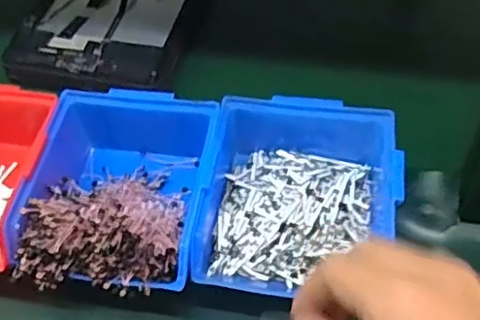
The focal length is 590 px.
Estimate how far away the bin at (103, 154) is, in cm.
42.9
